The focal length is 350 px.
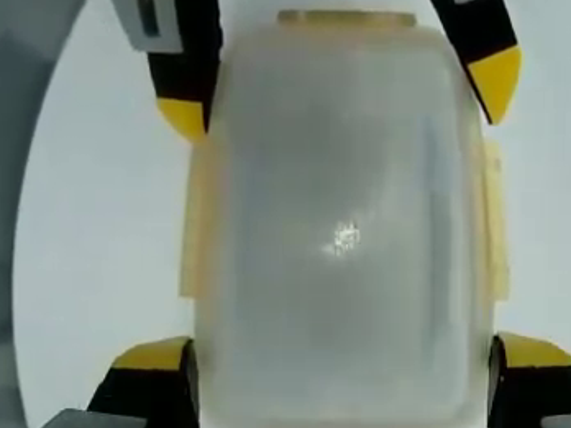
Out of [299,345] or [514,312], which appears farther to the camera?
[514,312]

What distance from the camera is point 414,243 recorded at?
137mm

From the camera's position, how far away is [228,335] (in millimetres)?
142

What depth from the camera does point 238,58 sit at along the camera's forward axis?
0.163 meters

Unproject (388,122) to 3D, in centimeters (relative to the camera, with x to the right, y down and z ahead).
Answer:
(4.5, -4.1, 14.6)

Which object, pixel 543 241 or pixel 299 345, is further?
pixel 543 241

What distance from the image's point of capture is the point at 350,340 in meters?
0.134

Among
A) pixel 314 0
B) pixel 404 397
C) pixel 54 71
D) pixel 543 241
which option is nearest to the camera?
pixel 404 397

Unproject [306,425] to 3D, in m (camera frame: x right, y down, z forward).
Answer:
(0.005, 0.091, 0.128)

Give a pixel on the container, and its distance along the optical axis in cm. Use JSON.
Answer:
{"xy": [343, 232], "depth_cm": 14.3}

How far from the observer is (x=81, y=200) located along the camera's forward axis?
21.6 cm

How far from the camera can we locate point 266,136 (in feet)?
0.508

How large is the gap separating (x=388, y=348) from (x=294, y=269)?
5.1 cm

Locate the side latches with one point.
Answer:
[489, 223]

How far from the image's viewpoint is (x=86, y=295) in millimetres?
204

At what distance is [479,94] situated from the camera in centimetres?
10.2

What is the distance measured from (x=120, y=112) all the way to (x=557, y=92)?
1.043ft

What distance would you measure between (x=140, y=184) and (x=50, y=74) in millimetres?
165
